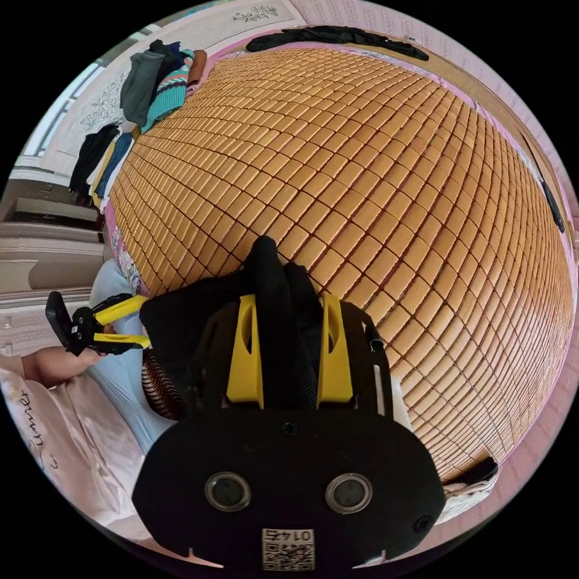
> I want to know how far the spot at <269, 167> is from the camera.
0.173 meters
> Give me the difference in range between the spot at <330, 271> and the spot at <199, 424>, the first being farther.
0.117 meters
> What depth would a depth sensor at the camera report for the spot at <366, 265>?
0.150 meters
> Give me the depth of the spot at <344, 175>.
0.154 meters
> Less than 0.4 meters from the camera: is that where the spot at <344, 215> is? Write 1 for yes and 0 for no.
1
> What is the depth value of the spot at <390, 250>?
0.145 meters
